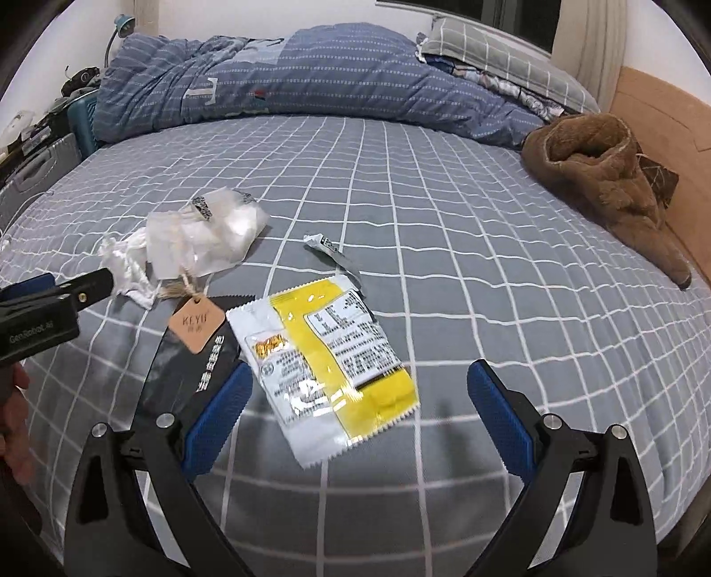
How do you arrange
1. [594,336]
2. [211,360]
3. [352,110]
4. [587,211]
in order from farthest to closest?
[352,110] > [587,211] > [594,336] > [211,360]

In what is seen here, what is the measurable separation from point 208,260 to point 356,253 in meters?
0.120

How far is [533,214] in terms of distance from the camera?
0.338 metres

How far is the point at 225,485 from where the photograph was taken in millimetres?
99

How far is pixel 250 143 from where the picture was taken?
45.3 cm

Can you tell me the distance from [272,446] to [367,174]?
0.349 meters

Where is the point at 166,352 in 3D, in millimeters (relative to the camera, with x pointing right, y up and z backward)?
(-129, -42, -144)

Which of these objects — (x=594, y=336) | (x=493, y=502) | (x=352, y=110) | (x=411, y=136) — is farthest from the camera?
(x=352, y=110)

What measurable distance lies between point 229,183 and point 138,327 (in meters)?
0.237

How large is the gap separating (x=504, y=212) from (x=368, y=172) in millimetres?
198

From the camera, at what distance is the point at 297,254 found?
22.1 centimetres

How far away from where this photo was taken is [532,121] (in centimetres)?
58.6

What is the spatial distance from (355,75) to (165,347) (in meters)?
0.711

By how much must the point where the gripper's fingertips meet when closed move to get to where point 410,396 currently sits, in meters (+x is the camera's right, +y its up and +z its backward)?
(0.025, -0.022, -0.011)

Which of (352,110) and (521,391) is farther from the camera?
(352,110)

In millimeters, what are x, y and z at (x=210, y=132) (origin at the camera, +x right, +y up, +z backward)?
(-383, 397, -532)

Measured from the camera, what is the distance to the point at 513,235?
28.2 cm

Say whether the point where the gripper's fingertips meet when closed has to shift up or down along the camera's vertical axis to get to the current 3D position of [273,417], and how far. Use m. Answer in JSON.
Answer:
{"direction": "down", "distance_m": 0.033}

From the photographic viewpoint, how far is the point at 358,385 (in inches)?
5.36

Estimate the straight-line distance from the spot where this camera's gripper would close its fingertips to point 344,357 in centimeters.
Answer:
1.9

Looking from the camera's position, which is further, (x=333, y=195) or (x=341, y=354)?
(x=333, y=195)

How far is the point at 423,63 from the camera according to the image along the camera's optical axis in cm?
54.9

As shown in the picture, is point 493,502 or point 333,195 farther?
point 333,195

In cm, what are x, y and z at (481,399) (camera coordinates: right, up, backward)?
(4.8, -4.4, -9.6)

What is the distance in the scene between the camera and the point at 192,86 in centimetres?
52.5

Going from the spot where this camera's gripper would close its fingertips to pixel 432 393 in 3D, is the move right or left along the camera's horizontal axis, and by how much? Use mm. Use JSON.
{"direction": "right", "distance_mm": 40}

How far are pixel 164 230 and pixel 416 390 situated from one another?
219 mm
